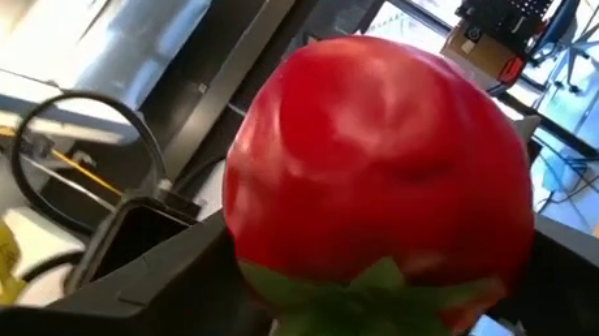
planar fingertip move to the green calyx near [369, 322]: 0.4 centimeters left, 0.7 centimeters down
gripper line-up move for the red fruit near [376, 166]: 0.3 centimeters left, 2.5 centimeters up
measured depth of the red fruit near [376, 166]: 7.7 centimeters
